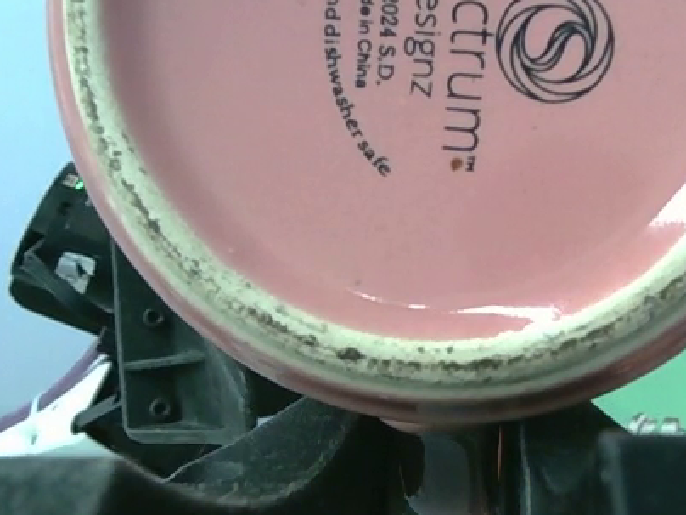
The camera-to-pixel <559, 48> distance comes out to 7.6 cm.
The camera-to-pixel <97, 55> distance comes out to 8.4 cm.
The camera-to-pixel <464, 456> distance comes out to 10.0 cm.
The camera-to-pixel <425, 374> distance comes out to 7.5 cm.
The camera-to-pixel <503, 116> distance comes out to 7.8 cm.
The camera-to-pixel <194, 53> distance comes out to 8.5 cm.
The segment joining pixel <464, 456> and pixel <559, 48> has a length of 5.5 cm.
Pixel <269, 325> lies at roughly 7.9 cm from the camera.
